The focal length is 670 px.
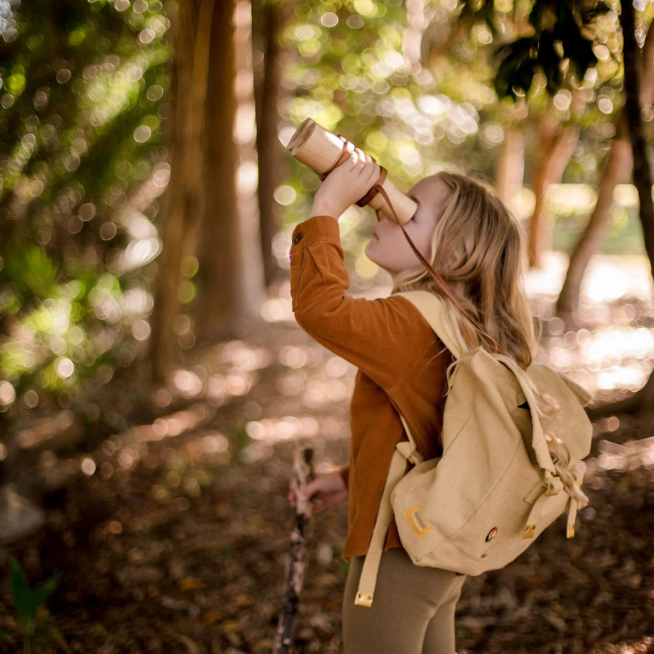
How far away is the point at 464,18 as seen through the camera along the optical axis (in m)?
2.64

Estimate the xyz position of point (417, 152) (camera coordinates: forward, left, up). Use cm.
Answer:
(1096, -146, 284)

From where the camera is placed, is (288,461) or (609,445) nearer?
(609,445)

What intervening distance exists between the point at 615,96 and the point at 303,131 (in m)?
3.39

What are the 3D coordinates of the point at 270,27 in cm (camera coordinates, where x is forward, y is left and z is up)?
(805, 67, 358)

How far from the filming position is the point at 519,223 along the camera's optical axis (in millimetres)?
1800

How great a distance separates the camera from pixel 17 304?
472cm

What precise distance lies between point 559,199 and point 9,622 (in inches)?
545

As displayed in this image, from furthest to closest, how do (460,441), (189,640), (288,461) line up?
1. (288,461)
2. (189,640)
3. (460,441)

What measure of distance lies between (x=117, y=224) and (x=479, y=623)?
16.3 ft

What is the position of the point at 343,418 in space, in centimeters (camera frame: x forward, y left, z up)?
(553, -14, -75)

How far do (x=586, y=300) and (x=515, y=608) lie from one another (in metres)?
7.08

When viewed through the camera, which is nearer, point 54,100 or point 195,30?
point 195,30

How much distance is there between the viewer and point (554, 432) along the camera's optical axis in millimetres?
1671

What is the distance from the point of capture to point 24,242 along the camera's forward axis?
17.1 ft

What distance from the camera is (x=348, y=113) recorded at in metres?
9.70

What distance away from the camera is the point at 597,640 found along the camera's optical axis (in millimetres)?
2452

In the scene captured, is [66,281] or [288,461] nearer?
[288,461]

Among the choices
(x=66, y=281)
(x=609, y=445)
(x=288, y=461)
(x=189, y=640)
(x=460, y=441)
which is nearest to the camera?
(x=460, y=441)

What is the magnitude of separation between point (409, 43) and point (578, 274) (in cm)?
425

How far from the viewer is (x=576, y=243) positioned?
7.07 m

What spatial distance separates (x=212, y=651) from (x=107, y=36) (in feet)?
15.0

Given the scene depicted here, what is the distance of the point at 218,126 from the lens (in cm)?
640
